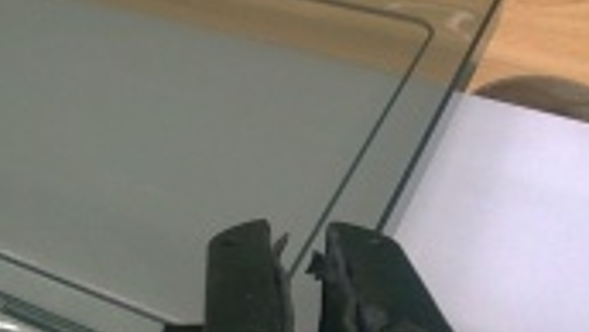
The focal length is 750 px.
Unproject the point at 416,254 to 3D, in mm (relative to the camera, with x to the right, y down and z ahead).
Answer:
(26, 20, 164)

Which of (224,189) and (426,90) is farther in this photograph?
(426,90)

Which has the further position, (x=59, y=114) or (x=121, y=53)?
(x=121, y=53)

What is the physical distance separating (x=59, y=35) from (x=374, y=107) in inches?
3.72

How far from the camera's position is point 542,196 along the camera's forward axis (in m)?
0.174

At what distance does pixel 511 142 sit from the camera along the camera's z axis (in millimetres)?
186

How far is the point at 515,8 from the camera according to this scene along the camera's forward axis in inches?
10.06

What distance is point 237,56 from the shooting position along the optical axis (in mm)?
210

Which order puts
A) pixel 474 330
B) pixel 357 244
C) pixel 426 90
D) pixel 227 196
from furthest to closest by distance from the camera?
pixel 426 90
pixel 227 196
pixel 474 330
pixel 357 244

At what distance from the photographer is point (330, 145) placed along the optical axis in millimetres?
184

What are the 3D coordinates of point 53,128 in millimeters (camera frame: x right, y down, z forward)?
(-61, -9, 186)

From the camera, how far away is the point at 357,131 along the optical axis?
0.187 m

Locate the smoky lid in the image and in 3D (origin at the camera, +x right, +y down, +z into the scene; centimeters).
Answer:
[56,121], at (-6.1, -1.1, 18.8)

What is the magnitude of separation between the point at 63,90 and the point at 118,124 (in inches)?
0.86

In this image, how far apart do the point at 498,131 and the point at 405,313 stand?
0.117 meters

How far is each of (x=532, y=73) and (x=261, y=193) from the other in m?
0.104

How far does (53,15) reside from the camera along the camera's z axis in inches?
8.83

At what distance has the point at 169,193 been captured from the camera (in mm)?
172
